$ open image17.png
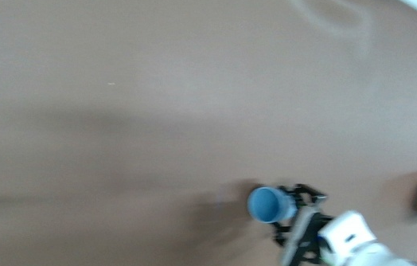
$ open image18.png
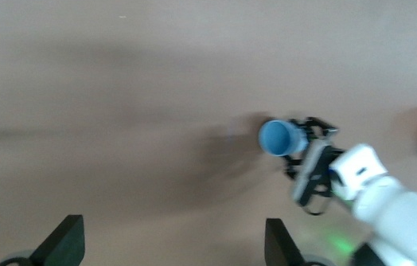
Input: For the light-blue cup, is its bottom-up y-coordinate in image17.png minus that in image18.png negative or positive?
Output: negative
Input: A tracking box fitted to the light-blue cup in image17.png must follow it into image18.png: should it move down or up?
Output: up
